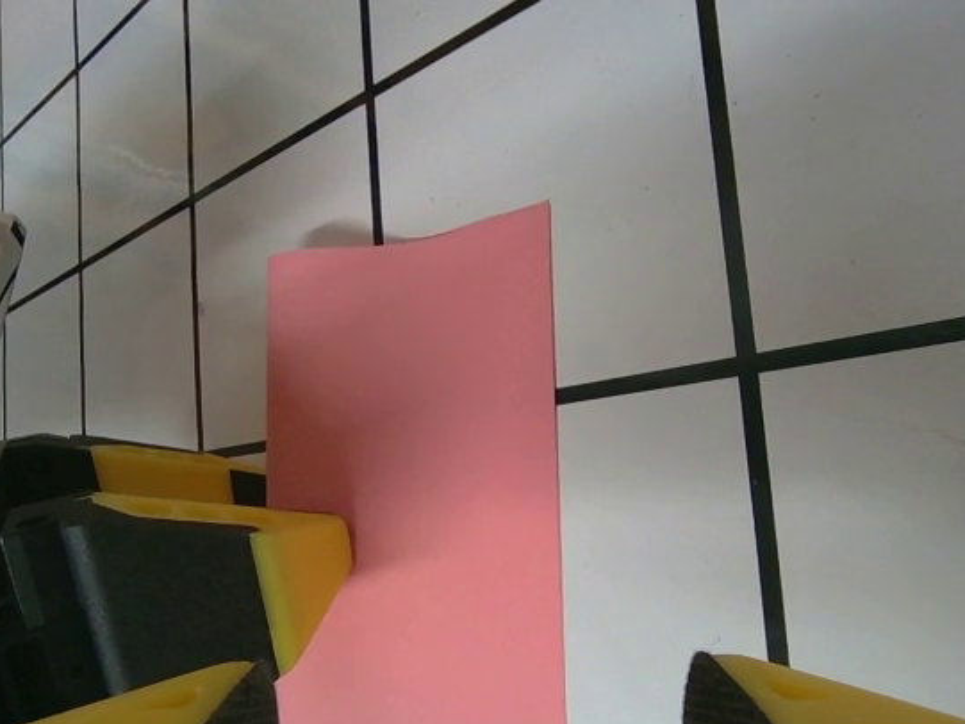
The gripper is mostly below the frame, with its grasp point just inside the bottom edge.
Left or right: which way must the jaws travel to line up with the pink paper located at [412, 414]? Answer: Left
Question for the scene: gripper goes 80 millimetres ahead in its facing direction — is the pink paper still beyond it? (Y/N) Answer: Y
